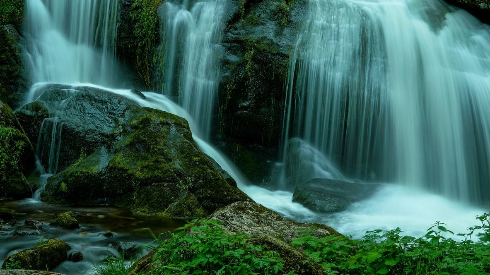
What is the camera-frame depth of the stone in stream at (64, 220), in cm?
588.7
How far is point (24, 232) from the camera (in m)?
5.500
